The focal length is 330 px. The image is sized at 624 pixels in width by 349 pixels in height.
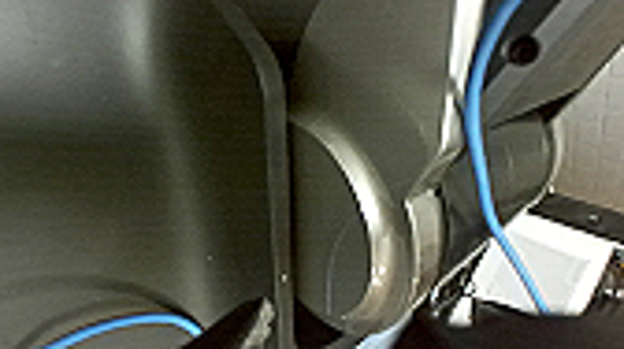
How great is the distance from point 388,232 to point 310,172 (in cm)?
4.1

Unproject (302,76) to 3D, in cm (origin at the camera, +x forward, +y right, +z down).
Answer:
(13.8, -0.2, -4.5)

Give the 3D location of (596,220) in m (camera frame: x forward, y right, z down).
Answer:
(0.727, 0.635, 0.082)

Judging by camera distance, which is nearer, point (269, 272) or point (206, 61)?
point (206, 61)

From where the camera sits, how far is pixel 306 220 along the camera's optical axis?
0.155 meters

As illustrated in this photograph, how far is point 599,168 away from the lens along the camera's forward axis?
121.4cm

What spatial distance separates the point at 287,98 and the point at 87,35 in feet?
0.263

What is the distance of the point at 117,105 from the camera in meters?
0.136

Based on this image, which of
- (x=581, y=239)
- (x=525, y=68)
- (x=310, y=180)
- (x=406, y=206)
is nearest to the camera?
(x=525, y=68)

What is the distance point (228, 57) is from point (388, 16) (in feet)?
0.205

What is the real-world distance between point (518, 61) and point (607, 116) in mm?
1310

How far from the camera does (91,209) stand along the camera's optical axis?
5.39 inches

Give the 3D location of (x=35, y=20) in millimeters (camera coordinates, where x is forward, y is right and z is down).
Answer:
(115, -95, -57)

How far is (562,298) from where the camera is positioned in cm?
70.4

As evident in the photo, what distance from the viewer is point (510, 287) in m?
0.744

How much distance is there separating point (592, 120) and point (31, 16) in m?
1.421

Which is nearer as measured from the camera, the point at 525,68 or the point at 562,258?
the point at 525,68

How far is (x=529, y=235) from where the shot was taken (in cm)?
76.9

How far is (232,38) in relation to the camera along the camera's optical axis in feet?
0.423

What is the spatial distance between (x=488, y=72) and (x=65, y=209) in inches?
6.31

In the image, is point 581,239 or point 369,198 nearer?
point 369,198

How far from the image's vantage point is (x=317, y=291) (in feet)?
0.539

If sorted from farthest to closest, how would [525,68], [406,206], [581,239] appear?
[581,239] → [406,206] → [525,68]
